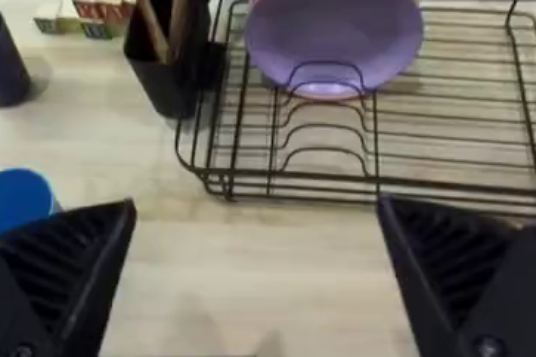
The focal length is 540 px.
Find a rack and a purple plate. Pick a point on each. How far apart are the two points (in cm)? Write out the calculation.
Rack: pixel (473, 136), depth ≈ 58.4 cm
Purple plate: pixel (335, 18), depth ≈ 54.0 cm
Offset in the image plane ≈ 19.4 cm
Depth offset = 58.4 - 54.0 = 4.4 cm
Distance = √(offset in the image plane² + depth offset²) = √(19.4² + 4.4²) = 19.9 cm
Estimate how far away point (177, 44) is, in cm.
52.5
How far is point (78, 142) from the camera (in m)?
0.599
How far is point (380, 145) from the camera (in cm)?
58.2
